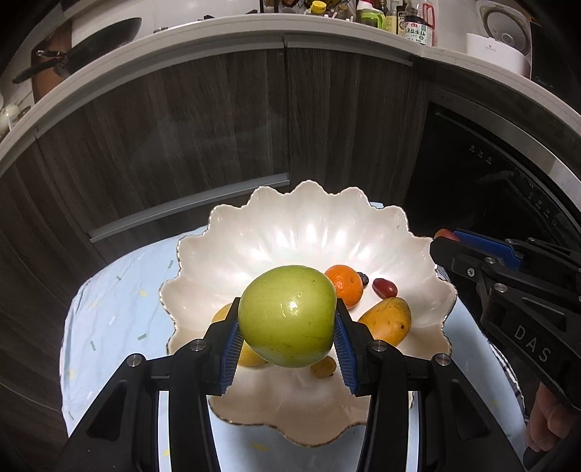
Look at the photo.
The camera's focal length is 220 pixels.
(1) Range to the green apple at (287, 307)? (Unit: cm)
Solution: 8.3cm
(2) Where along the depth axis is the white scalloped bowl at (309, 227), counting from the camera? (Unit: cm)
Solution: 29.7cm
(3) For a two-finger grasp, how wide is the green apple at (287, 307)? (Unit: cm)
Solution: 4.1cm
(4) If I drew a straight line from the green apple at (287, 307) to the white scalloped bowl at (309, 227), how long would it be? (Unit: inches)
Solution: 8.7in
